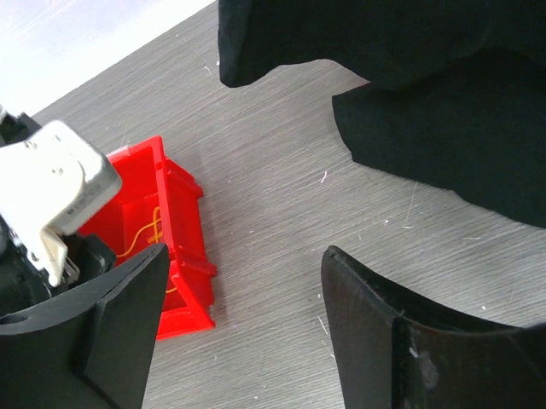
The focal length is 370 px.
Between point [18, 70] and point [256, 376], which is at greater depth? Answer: point [18, 70]
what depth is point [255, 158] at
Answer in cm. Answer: 39.3
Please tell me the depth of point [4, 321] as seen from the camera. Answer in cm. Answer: 6.9
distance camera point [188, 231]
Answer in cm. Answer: 35.1
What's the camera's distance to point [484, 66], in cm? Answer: 30.0
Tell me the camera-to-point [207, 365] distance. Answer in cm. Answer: 33.9
